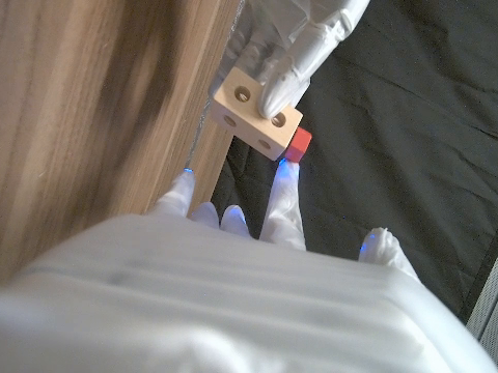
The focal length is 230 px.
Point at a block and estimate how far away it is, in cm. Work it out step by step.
Location: (267, 134)
Edges: (218, 89), (290, 139)
Size in pixels = √((290 − 218)² + (139 − 89)²) = 88 px
Real size ≈ 6.0 cm
Depth = focal length × real size ÷ size in pixels = 230 × 6.0 ÷ 88 = 15.7 cm
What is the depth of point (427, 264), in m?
0.669
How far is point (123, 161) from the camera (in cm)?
24.5
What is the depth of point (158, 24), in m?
0.221
